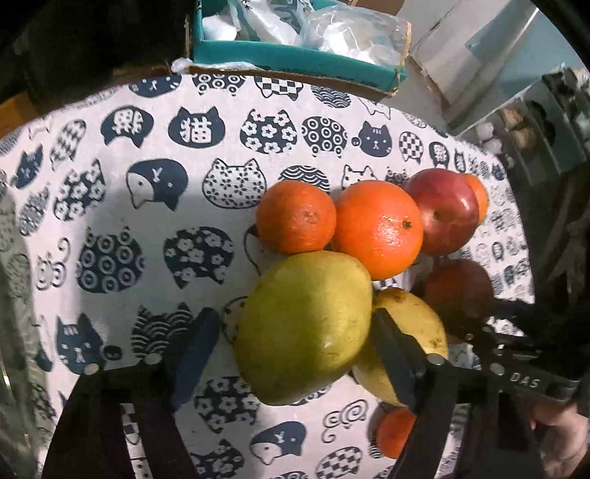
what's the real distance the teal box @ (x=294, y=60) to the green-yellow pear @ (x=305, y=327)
31.9 cm.
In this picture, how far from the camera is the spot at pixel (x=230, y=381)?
11.4 cm.
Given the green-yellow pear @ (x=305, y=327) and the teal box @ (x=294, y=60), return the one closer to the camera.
The green-yellow pear.
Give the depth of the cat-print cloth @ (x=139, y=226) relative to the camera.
10.8 cm.
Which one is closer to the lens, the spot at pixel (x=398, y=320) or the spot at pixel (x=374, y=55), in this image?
The spot at pixel (x=398, y=320).
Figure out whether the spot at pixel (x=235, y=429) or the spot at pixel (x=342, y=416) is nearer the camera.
The spot at pixel (x=235, y=429).
